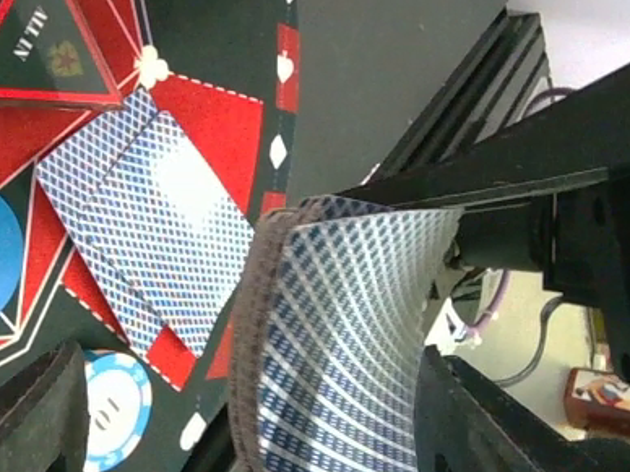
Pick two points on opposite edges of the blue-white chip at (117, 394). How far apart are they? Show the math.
Physical span ≈ 3.8 cm
Opposite edges: (117, 465), (118, 354)
Span in pixels = √((118 - 117)² + (465 - 354)²) = 111 px
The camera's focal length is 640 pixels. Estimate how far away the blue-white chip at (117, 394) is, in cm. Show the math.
Distance = focal length · physical span / span in pixels = 640 · 3.8 / 111 = 21.9 cm
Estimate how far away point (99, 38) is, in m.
0.23
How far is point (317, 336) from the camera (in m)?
0.10
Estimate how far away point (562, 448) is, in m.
0.06
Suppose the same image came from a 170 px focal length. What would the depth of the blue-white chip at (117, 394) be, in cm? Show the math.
Distance = focal length · physical span / span in pixels = 170 · 3.8 / 111 = 5.8 cm
